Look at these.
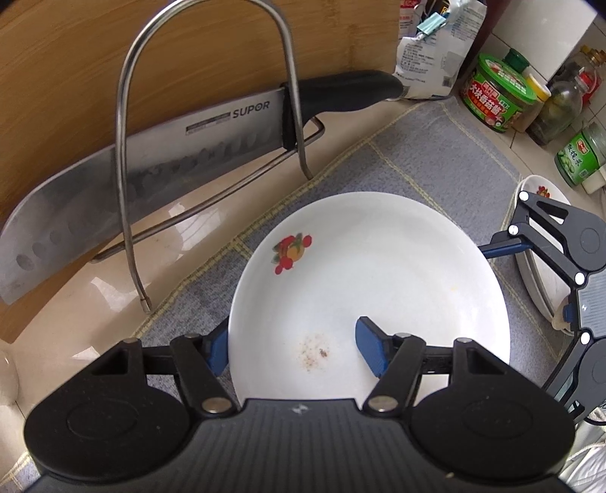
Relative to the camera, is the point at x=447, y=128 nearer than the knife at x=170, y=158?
nope
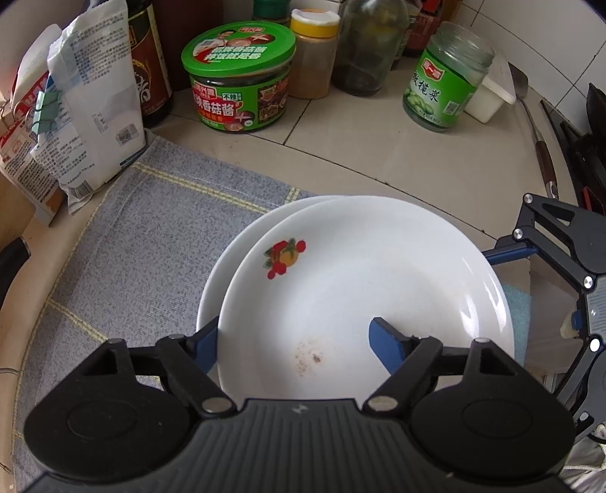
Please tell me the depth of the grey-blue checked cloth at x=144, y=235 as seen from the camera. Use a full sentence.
The distance between the camera and the grey-blue checked cloth at x=144, y=235 comes out to 20.4 centimetres.
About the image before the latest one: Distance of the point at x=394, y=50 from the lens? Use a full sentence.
The camera is separated from the point at x=394, y=50 by 19.4 centimetres.
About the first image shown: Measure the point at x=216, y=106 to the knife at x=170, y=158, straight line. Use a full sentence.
As the crow flies, the point at x=216, y=106 to the knife at x=170, y=158 is 3.1 centimetres.
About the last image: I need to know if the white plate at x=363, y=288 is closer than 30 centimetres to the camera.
yep
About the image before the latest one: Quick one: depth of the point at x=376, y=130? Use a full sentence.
The camera sees the point at x=376, y=130 at a depth of 24.9 centimetres.
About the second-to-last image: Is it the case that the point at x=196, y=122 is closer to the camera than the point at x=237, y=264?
yep
